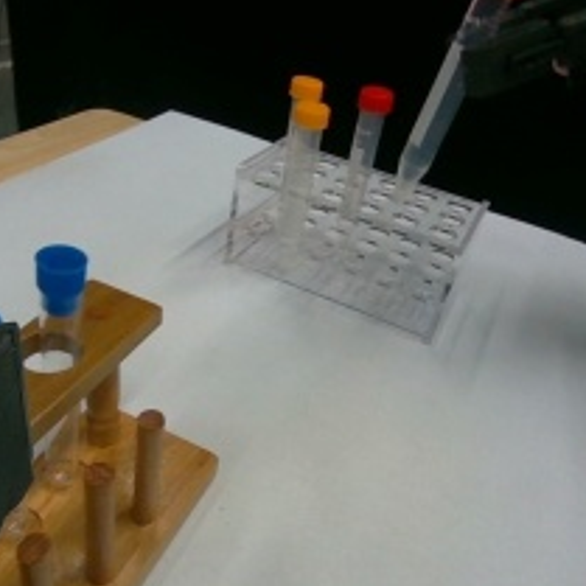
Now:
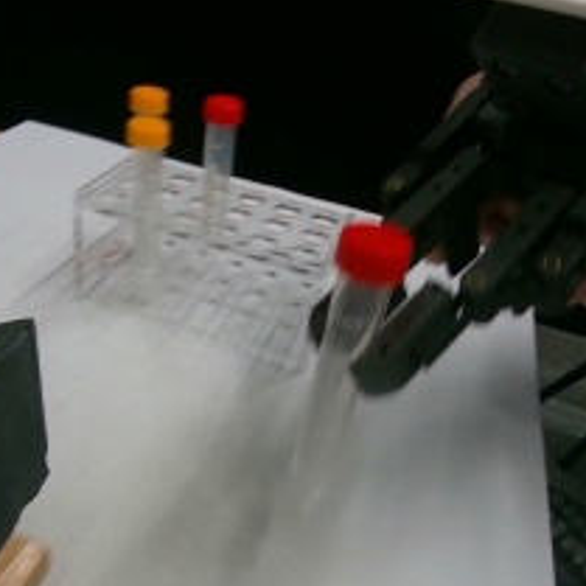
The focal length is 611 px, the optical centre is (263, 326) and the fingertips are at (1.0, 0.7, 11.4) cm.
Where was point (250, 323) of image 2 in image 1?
[384, 295]
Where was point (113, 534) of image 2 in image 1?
[267, 456]
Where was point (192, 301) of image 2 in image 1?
[329, 271]
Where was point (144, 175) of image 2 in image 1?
[297, 154]
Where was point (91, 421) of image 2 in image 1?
[242, 366]
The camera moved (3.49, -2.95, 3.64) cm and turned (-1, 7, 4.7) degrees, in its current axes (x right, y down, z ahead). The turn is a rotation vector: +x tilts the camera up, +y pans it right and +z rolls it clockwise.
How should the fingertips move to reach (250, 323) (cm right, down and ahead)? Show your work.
Match in image 1: (384, 295)
Lens distortion: small
Without the rotation = (384, 295) rotated by (1, -7, -4.7) degrees = (305, 278)
Disparity in x = 305 - 250 = 55 px
Pixels from centre = 305 - 263 = 42 px
Depth = (focal length * move right - pixels from centre * move ahead) / disparity = (611 * 3.49 - 42 * 3.64) / 55 = (2132.39 - 152.88) / 55 = 1979.51 / 55 = 36.0 cm
Right of the camera = (x - centre x) * depth / focal length = (250 - 263) * 36.0 / 611 = -0.8 cm
Down from the camera = (y - centre y) * depth / focal length = (323 - 326) * 36.0 / 611 = -0.2 cm
From the fingertips = (right, down, depth) - fingertips = (-0.8, -0.2, 36.0) - (1.0, 0.7, 11.4) = (-1.8, -0.9, 24.6) cm
Is that point where the fingertips would close? no
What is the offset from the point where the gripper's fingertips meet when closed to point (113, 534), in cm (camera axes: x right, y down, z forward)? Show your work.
Match in image 1: (267, 456)
Lens distortion: small
Without the rotation = (267, 456) rotated by (1, -7, -4.7) degrees = (203, 448)
Disparity in x = 203 - 113 = 90 px
Pixels from centre = 203 - 263 = -60 px
Depth = (focal length * move right - pixels from centre * move ahead) / disparity = (611 * 3.49 - (-60) * 3.64) / 90 = (2132.39 - (-218.4)) / 90 = 2350.79 / 90 = 26.1 cm
Right of the camera = (x - centre x) * depth / focal length = (113 - 263) * 26.1 / 611 = -6.4 cm
Down from the camera = (y - centre y) * depth / focal length = (534 - 326) * 26.1 / 611 = 8.9 cm
From the fingertips = (right, down, depth) - fingertips = (-6.4, 8.9, 26.1) - (1.0, 0.7, 11.4) = (-7.4, 8.2, 14.7) cm
Is that point where the fingertips would close? no
